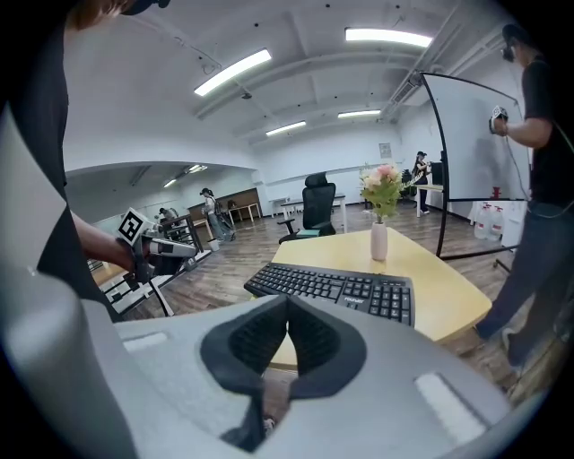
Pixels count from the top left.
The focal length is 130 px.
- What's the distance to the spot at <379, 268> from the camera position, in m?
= 0.38
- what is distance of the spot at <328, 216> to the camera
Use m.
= 1.55
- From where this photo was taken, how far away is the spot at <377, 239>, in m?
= 0.40
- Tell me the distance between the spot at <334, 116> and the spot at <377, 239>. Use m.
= 5.34
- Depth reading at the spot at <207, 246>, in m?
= 3.44
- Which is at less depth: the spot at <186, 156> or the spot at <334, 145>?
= spot at <186, 156>
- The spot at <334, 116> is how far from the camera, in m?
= 3.77
